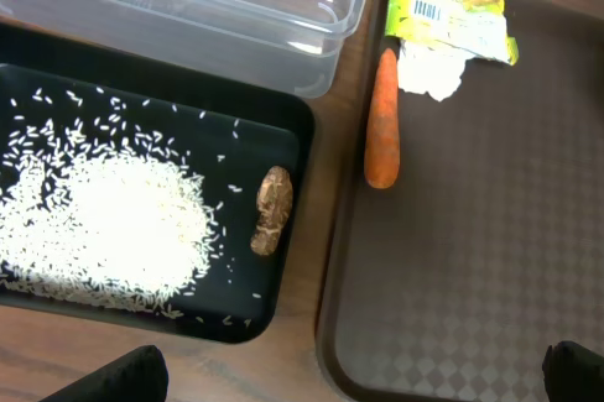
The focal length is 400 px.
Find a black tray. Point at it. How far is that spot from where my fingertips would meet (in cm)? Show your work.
Where the fingertips would meet: pixel (352, 365), depth: about 9.5 cm
Black tray: pixel (14, 59), depth: about 31.5 cm
Forward = object depth - fingertip depth = 31.5 - 9.5 = 22.0 cm
Right of the fingertips: about -27.1 cm
Down from the fingertips: about -16.3 cm
Straight-line distance = sqrt(forward^2 + right^2 + down^2) = sqrt(22.0^2 + (-27.1)^2 + (-16.3)^2) = 38.5 cm
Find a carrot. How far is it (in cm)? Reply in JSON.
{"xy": [383, 141], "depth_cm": 32.0}
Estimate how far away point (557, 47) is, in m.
0.420
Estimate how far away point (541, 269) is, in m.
0.348
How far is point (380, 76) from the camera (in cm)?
34.4
